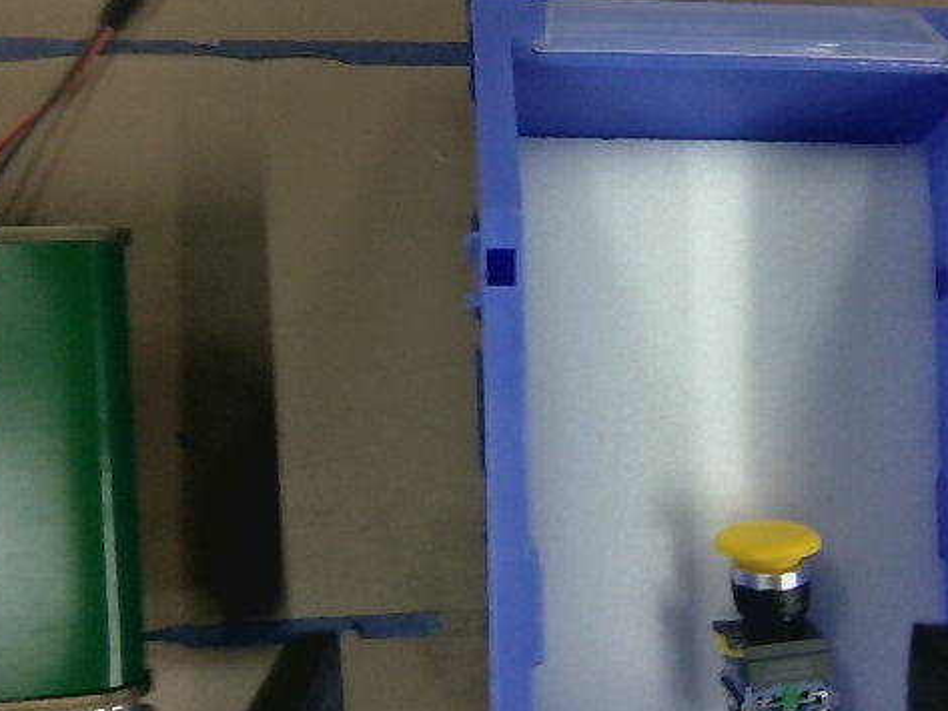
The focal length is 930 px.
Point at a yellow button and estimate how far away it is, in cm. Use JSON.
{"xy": [758, 545], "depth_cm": 34.3}
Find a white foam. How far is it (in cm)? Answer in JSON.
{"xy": [732, 293], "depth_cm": 37.1}
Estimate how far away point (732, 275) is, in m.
0.372
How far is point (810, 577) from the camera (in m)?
0.371
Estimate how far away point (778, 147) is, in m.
0.376
